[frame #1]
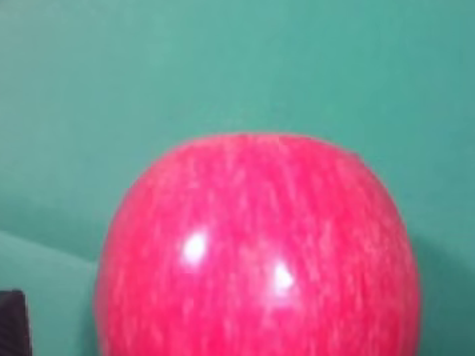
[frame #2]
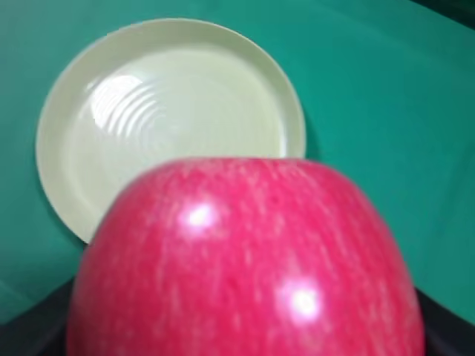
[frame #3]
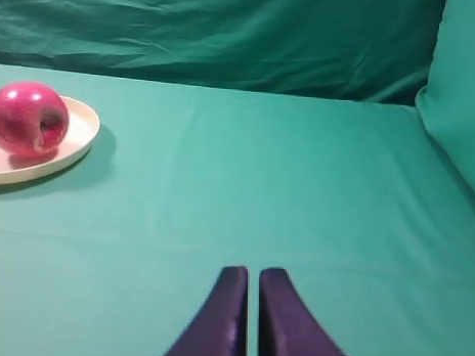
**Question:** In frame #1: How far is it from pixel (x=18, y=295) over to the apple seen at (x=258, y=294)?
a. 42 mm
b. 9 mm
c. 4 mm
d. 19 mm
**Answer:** a.

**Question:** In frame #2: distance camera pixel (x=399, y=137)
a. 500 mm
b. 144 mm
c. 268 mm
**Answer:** c.

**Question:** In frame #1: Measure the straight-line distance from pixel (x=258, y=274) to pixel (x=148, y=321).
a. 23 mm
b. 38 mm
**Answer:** a.

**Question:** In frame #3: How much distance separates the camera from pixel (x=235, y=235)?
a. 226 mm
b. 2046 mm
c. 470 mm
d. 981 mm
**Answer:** c.

